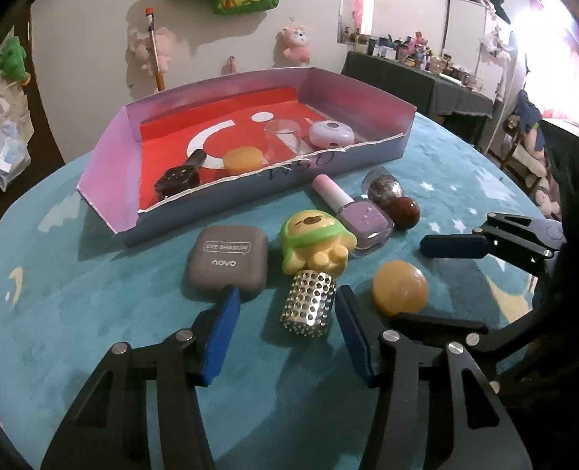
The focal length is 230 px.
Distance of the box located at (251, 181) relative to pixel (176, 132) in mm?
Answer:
Roughly 212 mm
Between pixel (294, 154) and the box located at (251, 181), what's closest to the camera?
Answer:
The box located at (251, 181)
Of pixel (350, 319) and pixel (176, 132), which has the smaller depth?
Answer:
Pixel (350, 319)
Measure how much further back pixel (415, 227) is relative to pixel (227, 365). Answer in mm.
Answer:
Roughly 67 mm
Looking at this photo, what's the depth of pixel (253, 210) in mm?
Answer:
Roughly 180 mm
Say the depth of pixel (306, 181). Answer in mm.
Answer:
Roughly 196 mm
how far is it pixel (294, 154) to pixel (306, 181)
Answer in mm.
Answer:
Roughly 57 mm
